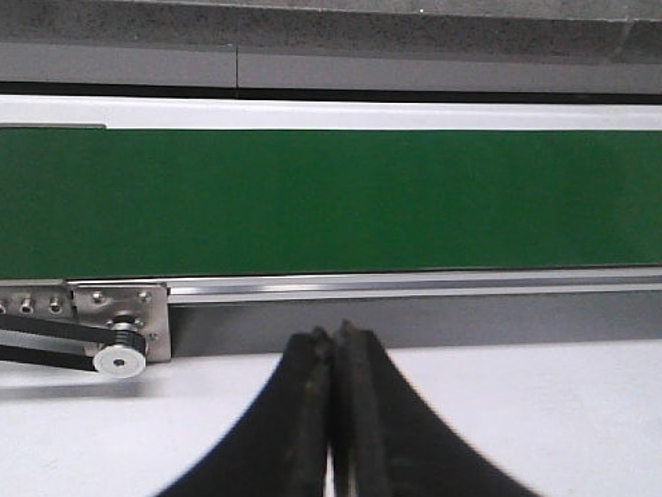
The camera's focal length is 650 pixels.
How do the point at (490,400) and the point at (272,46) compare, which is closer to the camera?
the point at (490,400)
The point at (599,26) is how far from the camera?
61.9 cm
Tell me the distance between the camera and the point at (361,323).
44.4 cm
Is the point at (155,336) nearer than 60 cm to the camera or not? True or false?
true
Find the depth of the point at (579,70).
65.9 cm
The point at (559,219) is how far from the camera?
42.8 cm
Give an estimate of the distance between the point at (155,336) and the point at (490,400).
20.7 cm
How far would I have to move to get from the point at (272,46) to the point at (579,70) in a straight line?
31.0 cm
